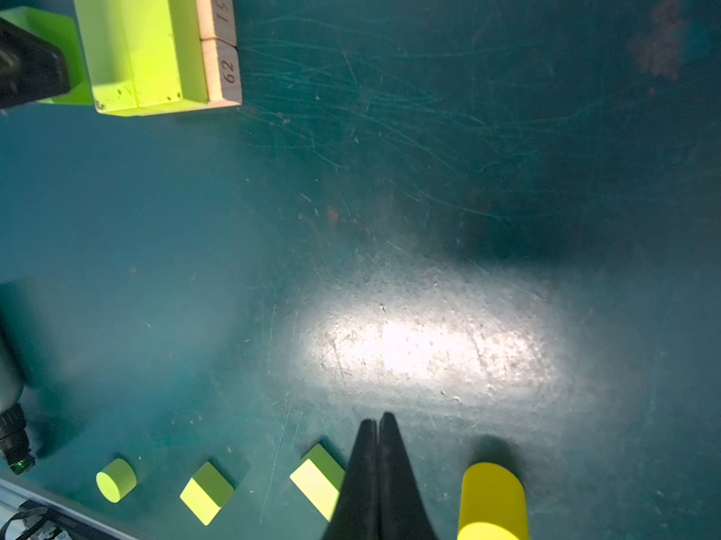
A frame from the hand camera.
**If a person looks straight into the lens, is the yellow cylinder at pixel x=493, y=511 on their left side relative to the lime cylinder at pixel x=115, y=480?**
Yes.

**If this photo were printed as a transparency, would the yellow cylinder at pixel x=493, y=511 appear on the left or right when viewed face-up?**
Right.

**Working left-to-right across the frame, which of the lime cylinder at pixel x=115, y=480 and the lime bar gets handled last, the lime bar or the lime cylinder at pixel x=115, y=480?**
The lime bar.

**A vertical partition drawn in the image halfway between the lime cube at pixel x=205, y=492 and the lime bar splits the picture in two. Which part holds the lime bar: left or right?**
Right.

